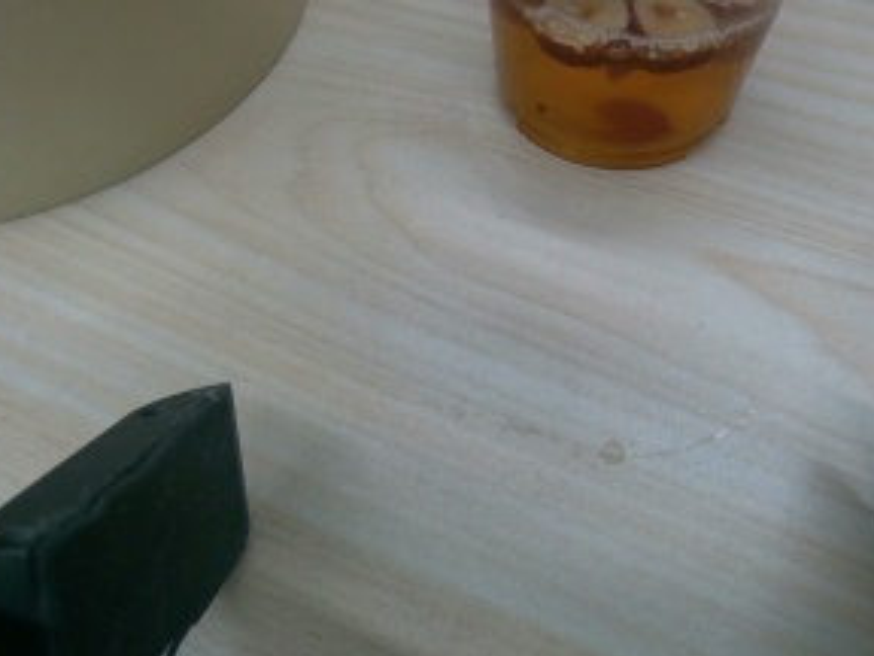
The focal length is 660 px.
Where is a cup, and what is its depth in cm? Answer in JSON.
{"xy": [623, 71], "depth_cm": 10.6}
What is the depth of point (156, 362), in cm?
10.8
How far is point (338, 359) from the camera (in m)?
0.11
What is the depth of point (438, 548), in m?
0.09
